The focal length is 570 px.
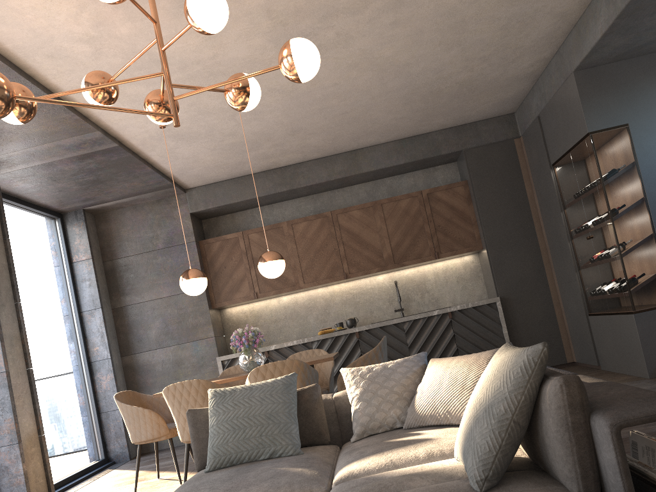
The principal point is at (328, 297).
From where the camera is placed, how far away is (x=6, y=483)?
4649mm

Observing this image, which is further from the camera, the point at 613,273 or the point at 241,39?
the point at 613,273

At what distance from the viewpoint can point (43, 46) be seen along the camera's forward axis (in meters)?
3.51

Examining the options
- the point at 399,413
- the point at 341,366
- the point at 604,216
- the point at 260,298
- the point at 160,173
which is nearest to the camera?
the point at 399,413

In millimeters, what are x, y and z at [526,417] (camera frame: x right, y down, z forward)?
(620, 372, 1763)

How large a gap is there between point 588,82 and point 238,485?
15.0 feet

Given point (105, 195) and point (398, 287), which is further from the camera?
point (398, 287)

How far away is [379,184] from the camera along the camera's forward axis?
7.29 meters

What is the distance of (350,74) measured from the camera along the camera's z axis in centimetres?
480

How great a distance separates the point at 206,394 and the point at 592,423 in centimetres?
293

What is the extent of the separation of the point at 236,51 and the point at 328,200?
3387mm

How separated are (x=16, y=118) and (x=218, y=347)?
4527 millimetres

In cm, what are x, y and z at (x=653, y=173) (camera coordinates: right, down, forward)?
(282, -108, 490)

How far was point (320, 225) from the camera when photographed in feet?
22.9

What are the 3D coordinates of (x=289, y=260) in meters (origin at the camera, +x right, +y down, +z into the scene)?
(-0.48, -0.46, 6.98)

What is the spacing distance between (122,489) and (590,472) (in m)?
4.38

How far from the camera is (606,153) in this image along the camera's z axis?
494 centimetres

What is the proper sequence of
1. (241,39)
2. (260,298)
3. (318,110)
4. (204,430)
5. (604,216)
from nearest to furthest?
(204,430) → (241,39) → (604,216) → (318,110) → (260,298)

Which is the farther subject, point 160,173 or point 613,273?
point 160,173

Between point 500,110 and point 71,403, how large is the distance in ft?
19.1

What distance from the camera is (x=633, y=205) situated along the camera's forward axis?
16.1ft

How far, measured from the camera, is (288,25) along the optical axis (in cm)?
385

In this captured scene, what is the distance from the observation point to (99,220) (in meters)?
7.03
